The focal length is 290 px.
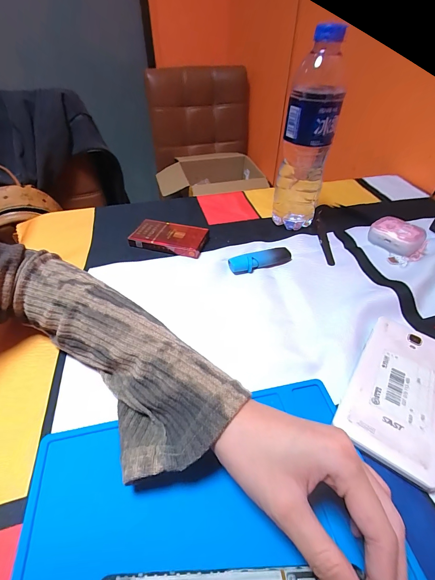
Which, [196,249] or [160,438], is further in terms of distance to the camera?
[196,249]

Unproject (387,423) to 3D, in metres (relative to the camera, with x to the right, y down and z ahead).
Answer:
(0.128, 0.101, 0.215)

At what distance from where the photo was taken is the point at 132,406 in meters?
0.222

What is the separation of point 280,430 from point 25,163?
2.759ft

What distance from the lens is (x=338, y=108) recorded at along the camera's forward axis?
0.325 m

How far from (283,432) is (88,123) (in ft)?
2.823

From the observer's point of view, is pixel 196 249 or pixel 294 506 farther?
pixel 196 249

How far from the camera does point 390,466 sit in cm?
19.8

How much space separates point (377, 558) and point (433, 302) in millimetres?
271

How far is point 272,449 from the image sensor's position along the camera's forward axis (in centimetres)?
16.5

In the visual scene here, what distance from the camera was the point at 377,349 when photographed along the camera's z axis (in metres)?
0.266

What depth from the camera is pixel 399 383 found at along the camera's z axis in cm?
24.1

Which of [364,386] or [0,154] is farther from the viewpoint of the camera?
[0,154]

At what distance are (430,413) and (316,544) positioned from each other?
5.62 inches

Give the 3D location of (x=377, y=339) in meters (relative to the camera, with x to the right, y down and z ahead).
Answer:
(0.154, 0.047, 0.275)

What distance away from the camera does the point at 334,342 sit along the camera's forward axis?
277 millimetres

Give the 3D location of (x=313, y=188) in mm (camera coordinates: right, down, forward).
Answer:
(134, -142, 398)

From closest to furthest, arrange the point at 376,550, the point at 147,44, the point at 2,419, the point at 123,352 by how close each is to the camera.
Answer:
the point at 376,550 < the point at 123,352 < the point at 2,419 < the point at 147,44

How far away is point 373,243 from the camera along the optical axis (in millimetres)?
414

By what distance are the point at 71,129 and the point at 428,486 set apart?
92.9 cm

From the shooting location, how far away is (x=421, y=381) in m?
0.243

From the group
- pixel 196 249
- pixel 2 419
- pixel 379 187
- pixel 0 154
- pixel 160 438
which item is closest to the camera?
pixel 160 438

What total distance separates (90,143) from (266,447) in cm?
83.9
